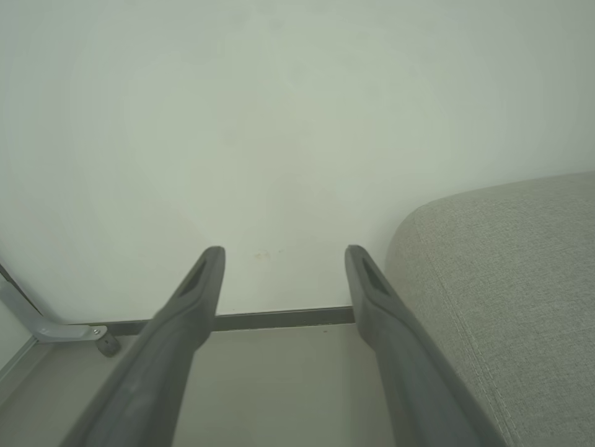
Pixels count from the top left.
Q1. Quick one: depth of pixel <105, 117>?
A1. roughly 50.4 centimeters

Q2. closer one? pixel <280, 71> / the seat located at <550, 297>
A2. the seat located at <550, 297>

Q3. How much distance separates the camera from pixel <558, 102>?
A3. roughly 40.7 centimeters

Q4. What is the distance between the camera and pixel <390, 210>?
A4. roughly 52.4 centimeters

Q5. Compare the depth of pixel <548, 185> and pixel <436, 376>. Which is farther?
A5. pixel <548, 185>

